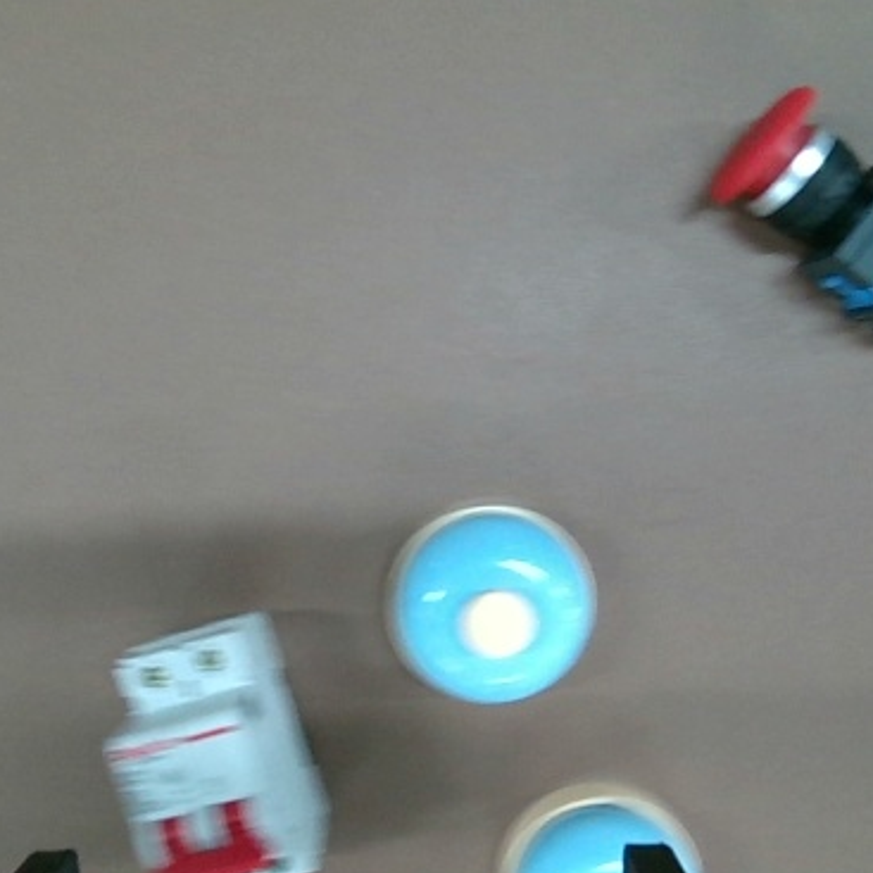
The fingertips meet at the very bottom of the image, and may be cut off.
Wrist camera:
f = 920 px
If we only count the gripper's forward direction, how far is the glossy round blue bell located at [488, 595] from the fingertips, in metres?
0.104 m from the fingertips.
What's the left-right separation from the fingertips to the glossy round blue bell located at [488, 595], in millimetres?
34 mm right, roughly.
